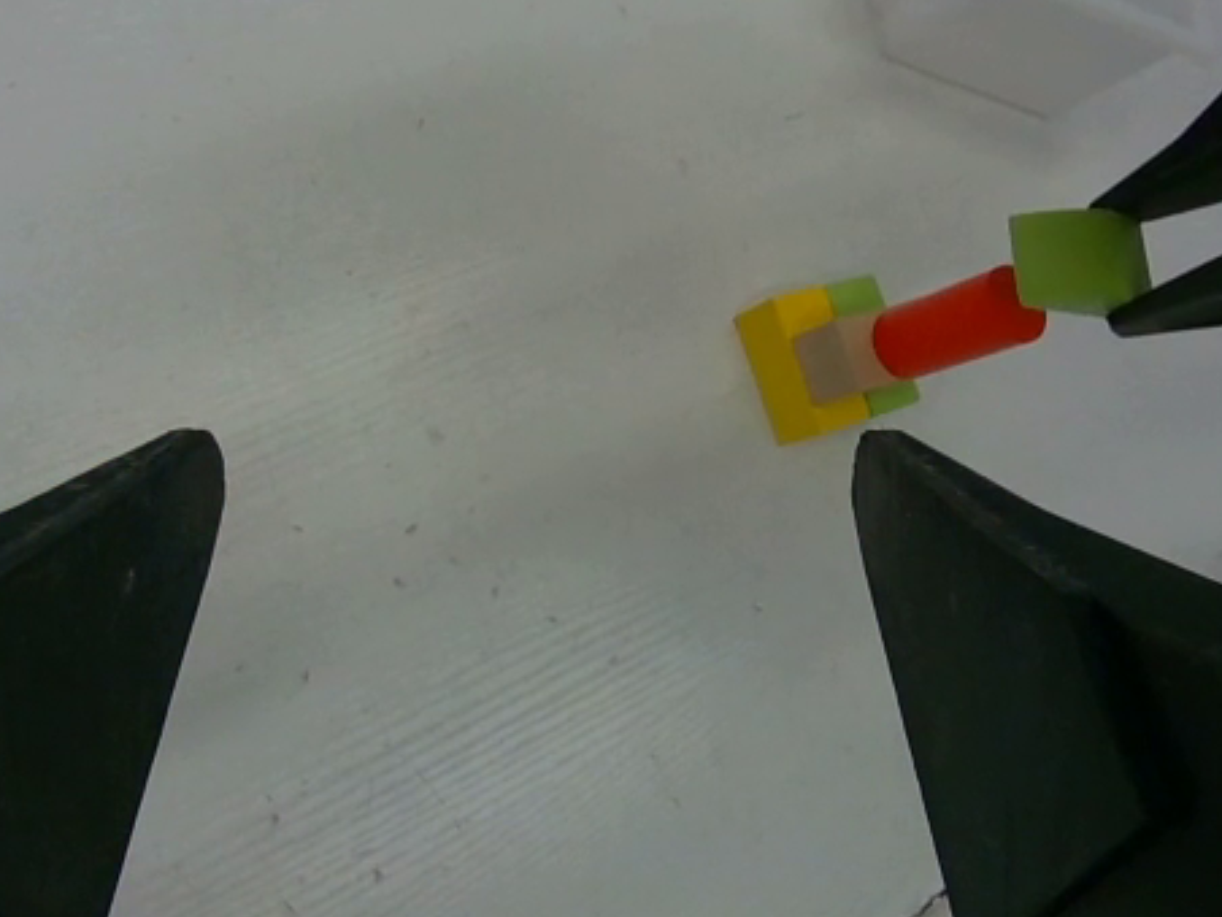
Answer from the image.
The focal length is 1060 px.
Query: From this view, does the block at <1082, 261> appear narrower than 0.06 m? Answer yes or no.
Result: yes
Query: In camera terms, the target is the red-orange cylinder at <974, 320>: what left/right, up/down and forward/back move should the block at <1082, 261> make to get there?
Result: left 0.014 m / down 0.015 m / forward 0.040 m
